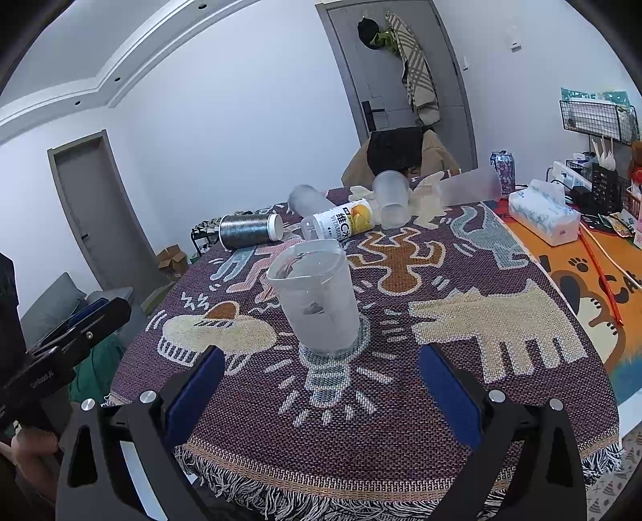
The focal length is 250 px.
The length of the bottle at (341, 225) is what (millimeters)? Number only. 135
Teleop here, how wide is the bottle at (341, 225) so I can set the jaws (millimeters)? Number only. 62
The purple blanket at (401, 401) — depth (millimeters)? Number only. 180
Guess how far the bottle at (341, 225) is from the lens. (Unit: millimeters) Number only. 432
